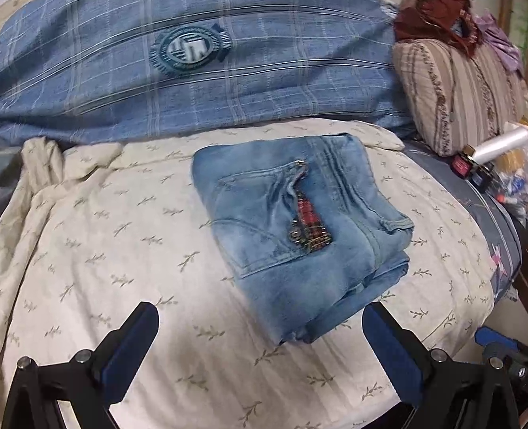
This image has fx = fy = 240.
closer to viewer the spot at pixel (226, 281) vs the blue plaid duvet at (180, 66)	spot at pixel (226, 281)
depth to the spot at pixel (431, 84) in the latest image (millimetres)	411
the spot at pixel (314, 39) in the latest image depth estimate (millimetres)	456
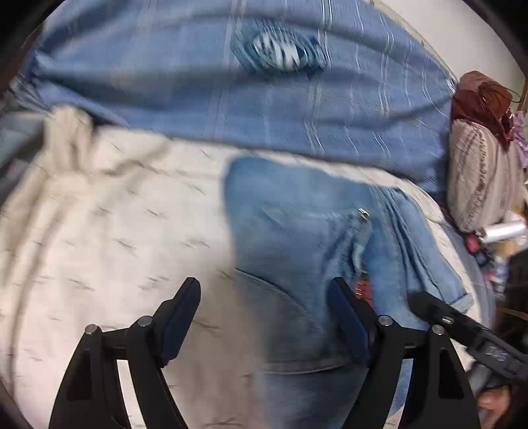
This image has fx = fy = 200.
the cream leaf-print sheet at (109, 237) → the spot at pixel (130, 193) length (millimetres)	65
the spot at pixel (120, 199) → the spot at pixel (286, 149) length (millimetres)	240
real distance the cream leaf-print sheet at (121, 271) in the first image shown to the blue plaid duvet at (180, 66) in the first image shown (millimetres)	374
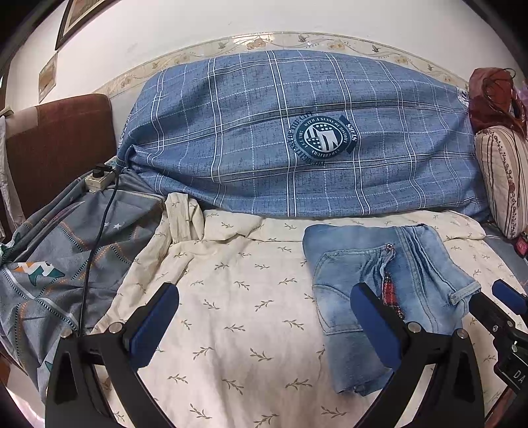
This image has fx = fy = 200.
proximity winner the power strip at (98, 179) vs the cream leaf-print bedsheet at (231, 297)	cream leaf-print bedsheet
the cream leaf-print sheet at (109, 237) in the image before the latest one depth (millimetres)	156
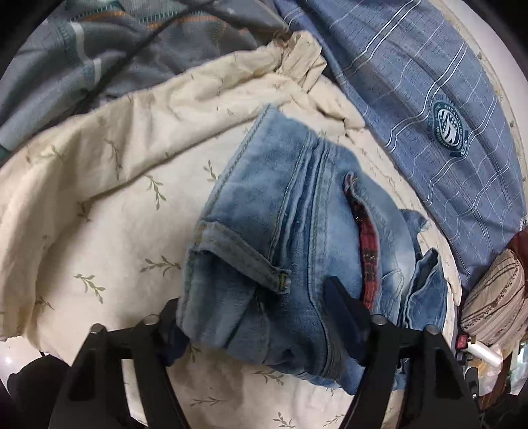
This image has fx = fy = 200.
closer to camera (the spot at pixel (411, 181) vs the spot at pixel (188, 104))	spot at pixel (188, 104)
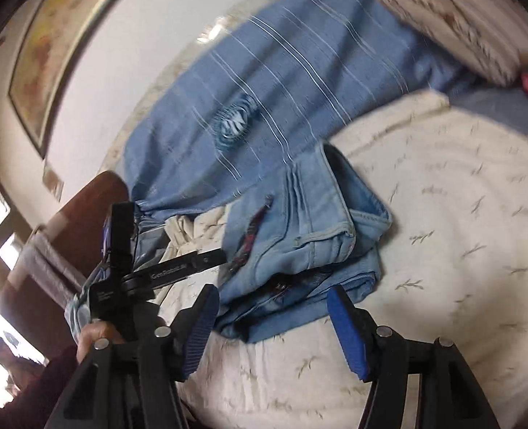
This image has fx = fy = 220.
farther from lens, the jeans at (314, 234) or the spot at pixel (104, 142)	spot at pixel (104, 142)
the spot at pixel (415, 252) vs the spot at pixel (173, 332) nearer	spot at pixel (173, 332)
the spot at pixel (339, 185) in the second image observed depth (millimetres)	172
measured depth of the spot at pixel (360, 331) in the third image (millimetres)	156
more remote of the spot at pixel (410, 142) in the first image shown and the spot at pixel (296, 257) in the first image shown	spot at pixel (410, 142) in the first image shown
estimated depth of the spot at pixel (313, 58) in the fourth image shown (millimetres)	228
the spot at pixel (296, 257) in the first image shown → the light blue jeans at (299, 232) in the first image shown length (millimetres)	27
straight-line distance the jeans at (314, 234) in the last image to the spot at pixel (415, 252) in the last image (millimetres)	98
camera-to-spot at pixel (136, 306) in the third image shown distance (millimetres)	252
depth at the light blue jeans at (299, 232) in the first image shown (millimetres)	206
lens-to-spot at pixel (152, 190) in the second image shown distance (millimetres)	210
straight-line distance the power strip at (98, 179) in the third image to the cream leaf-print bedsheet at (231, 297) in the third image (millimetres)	459
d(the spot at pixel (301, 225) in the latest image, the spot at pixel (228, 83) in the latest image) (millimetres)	495
